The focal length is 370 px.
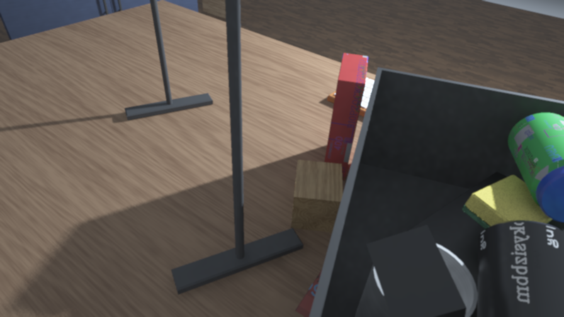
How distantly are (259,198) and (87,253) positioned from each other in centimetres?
23.1

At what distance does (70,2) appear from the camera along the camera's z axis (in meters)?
1.54

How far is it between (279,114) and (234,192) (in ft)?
1.21

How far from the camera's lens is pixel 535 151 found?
1.318ft

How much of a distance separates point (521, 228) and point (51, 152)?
64.3cm

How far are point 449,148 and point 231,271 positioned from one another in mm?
358

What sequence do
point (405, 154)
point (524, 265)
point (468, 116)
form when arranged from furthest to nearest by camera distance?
point (405, 154), point (468, 116), point (524, 265)

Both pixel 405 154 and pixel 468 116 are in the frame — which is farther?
pixel 405 154

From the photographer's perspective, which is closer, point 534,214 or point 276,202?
point 534,214

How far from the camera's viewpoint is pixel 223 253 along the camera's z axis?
0.46 metres

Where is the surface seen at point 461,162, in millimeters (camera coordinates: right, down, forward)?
(269, 6, 560)

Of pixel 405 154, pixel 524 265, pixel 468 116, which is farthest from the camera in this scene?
pixel 405 154

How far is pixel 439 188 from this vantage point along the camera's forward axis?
58.1 cm

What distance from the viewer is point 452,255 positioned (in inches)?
14.19

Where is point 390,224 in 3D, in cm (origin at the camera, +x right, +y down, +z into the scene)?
(15.0, 9.2, 51.8)

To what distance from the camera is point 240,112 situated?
0.32 metres

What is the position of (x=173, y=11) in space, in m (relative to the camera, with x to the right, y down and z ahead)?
(-0.328, -0.444, 1.131)

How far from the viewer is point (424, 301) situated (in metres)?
0.27

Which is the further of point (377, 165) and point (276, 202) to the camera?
point (377, 165)

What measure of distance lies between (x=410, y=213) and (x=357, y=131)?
207 millimetres

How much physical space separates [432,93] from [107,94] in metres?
0.60

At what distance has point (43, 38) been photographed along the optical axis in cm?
93.6

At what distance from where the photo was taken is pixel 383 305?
32.8cm
